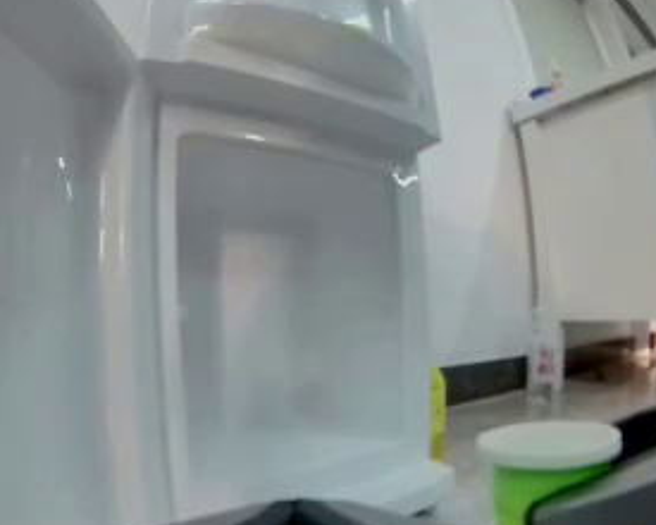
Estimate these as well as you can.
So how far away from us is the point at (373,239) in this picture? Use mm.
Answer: Approximately 378 millimeters
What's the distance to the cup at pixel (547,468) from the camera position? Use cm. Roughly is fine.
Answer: Approximately 12 centimeters
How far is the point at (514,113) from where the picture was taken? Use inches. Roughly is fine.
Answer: Approximately 38 inches
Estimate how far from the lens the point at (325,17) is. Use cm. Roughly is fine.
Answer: Approximately 27 centimeters
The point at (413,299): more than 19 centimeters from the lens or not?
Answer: Yes
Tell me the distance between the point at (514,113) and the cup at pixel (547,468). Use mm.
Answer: Approximately 1062 millimeters
